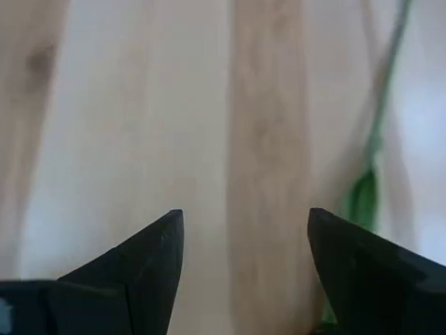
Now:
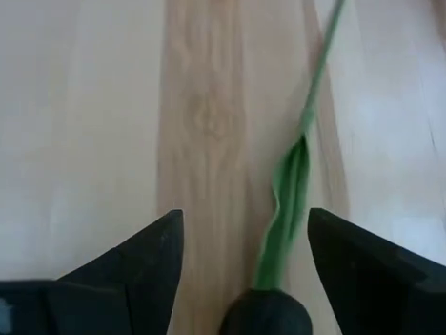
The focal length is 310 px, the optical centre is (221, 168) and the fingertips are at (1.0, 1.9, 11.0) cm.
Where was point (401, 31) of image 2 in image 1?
out of view
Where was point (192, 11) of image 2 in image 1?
[256, 36]
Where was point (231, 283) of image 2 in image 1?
[301, 317]
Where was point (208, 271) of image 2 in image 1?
[278, 303]
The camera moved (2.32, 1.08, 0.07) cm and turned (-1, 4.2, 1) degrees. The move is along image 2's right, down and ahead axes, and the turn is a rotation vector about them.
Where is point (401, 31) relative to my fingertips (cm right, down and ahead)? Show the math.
Match in image 1: out of view, so can't triangulate
Estimated depth ≈ 22.8 cm
Right of the camera ≈ 13.5 cm
Down from the camera ≈ -10.3 cm
From the fingertips = (right, down, depth) - fingertips = (13.5, -10.3, 22.8) - (1.0, 1.9, 11.0) = (12.5, -12.2, 11.8) cm
If I closed now, would that point be between the fingertips? no
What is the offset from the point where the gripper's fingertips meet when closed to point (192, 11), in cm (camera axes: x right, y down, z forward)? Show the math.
Match in image 1: (256, 36)
Lens distortion: small
Without the rotation = (256, 36) rotated by (1, -4.2, -1) degrees = (231, 30)
Disparity in x = 231 - 192 = 39 px
Pixels from centre = 231 - 221 = 10 px
Depth = (focal length * move right - pixels from centre * move ahead) / disparity = (310 * 2.32 - 10 * 0.07) / 39 = (719.2 - 0.7) / 39 = 718.5 / 39 = 18.4 cm
Right of the camera = (x - centre x) * depth / focal length = (192 - 221) * 18.4 / 310 = -1.7 cm
Down from the camera = (y - centre y) * depth / focal length = (11 - 168) * 18.4 / 310 = -9.3 cm
From the fingertips = (right, down, depth) - fingertips = (-1.7, -9.3, 18.4) - (1.0, 1.9, 11.0) = (-2.7, -11.2, 7.4) cm
If I closed now, would that point be between the fingertips? no
